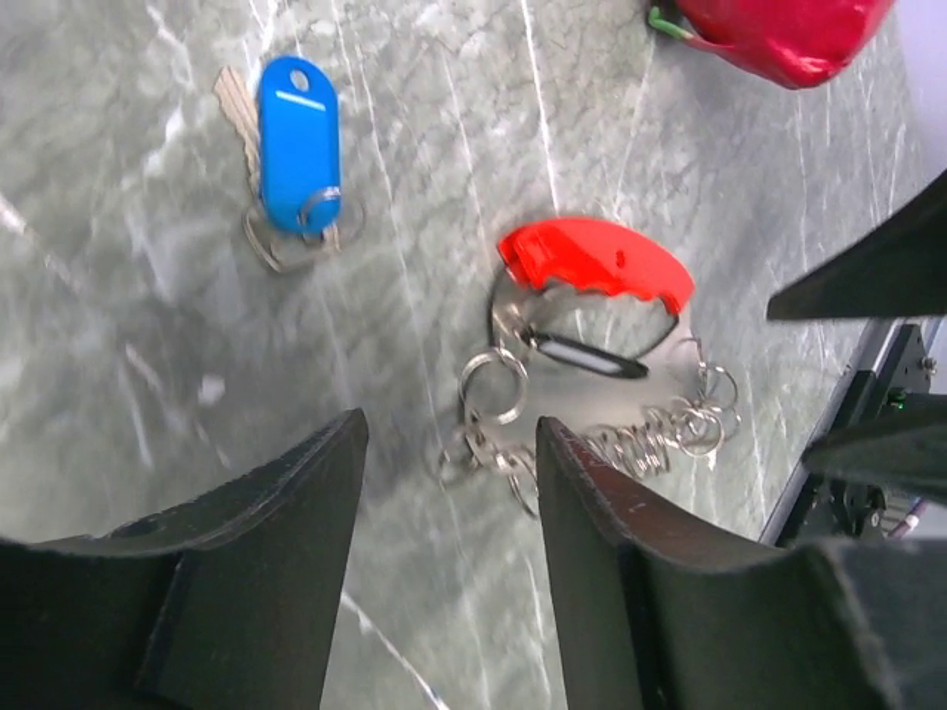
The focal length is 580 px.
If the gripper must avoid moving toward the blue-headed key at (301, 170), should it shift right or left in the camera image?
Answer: right
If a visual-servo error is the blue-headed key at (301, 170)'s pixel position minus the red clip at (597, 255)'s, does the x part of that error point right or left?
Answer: left
